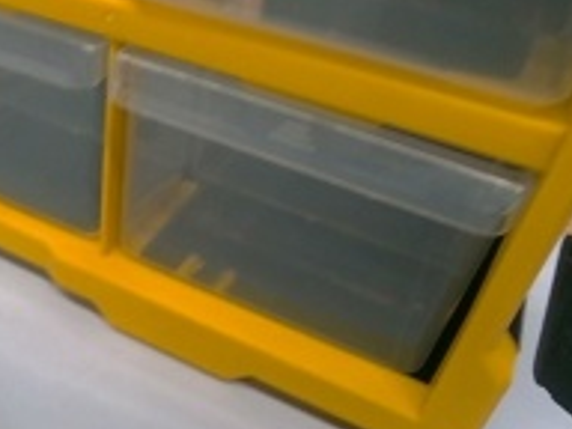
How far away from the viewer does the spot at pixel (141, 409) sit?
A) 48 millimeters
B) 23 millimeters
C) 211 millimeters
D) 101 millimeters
C) 211 millimeters
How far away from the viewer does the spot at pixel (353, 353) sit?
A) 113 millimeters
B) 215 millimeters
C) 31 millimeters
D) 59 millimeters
B) 215 millimeters
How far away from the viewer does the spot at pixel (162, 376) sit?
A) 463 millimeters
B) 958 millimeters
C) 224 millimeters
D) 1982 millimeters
C) 224 millimeters
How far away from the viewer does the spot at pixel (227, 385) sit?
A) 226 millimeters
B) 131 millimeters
A) 226 millimeters
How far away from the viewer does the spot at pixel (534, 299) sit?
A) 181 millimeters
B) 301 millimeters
B) 301 millimeters
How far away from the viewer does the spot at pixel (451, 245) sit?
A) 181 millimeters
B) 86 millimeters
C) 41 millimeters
A) 181 millimeters
